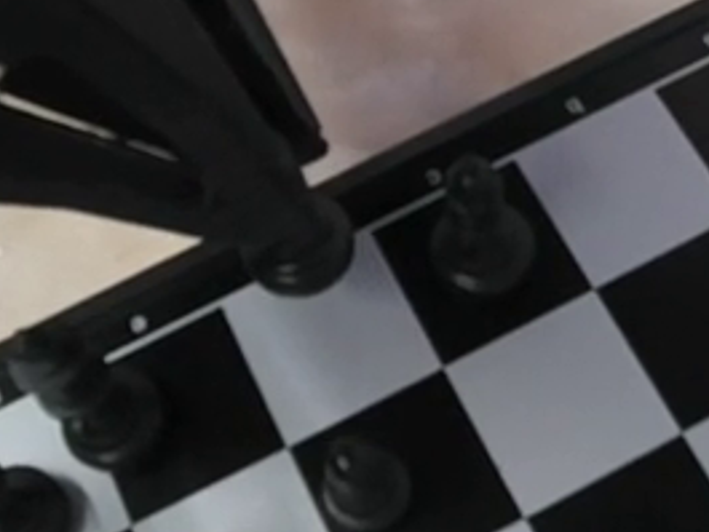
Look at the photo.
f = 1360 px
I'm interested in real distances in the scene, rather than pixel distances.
the spot at pixel x=378, y=386 to the spot at pixel x=185, y=36 straight line:
4 in
camera depth of the spot at pixel x=185, y=36:
7 in
the spot at pixel x=605, y=410 observed depth:
9 in
depth at the spot at pixel x=696, y=191:
10 in
3D dist the spot at pixel x=539, y=501 to the spot at pixel x=563, y=148:
3 in
